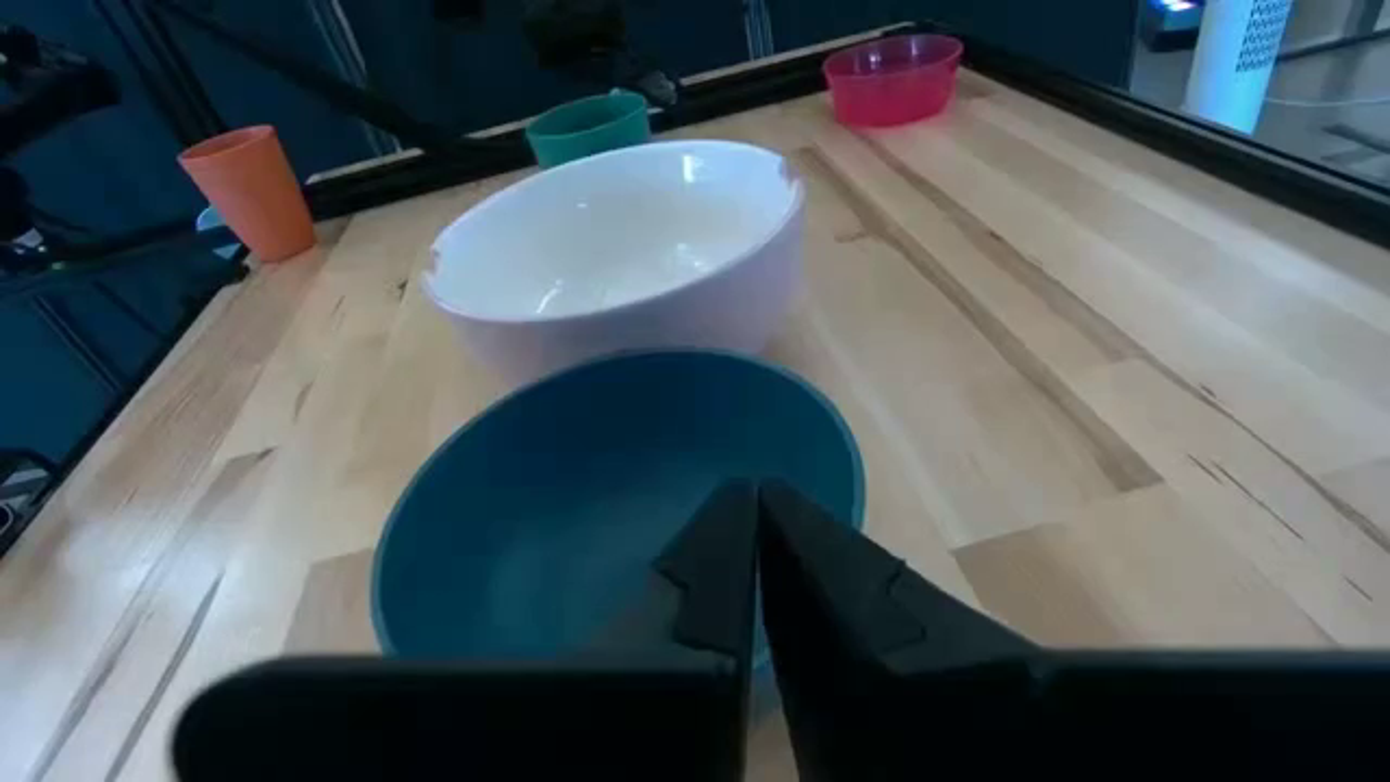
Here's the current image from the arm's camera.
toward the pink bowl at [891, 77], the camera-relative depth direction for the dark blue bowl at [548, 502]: farther
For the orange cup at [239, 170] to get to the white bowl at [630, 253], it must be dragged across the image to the right.
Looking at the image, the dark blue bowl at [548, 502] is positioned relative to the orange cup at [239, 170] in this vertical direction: down.
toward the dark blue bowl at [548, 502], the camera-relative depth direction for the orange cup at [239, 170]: closer
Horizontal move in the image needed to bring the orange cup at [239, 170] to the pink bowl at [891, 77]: right.
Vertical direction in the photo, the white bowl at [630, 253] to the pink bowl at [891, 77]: up.
